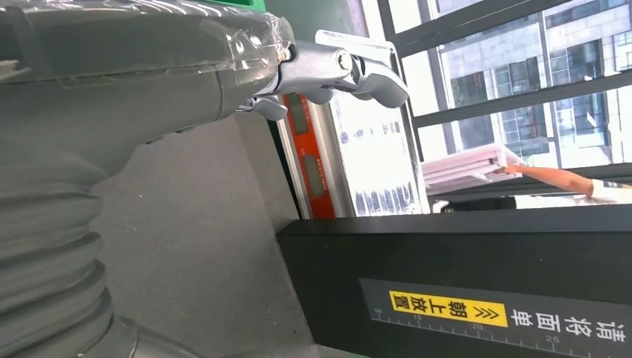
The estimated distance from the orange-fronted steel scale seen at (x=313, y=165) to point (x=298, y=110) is 7.0 cm.
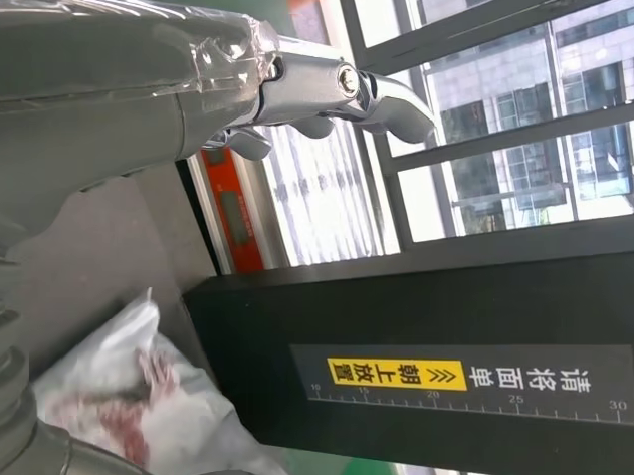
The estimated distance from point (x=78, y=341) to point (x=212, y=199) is 17.7 cm.
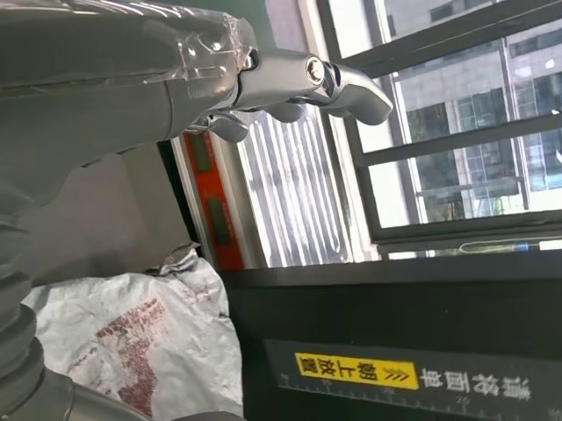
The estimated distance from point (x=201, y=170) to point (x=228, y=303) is 15.5 cm.
